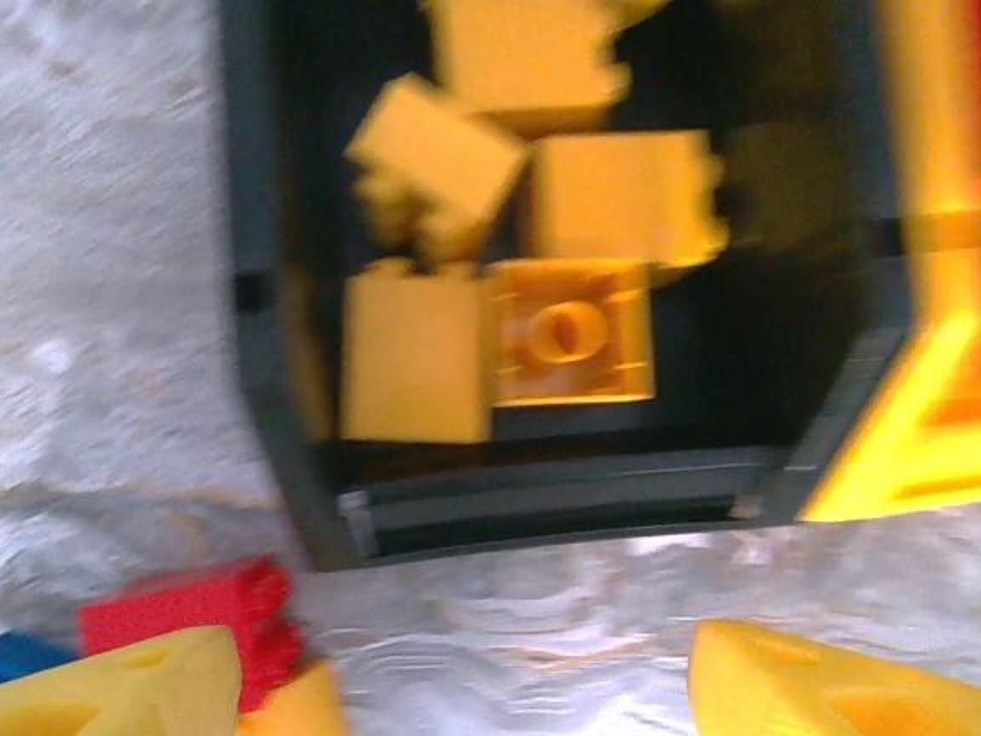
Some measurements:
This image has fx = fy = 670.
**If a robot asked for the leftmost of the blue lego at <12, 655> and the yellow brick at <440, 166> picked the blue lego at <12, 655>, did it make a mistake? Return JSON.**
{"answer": "no"}

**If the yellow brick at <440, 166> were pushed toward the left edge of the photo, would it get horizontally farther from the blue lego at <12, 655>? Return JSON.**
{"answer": "no"}

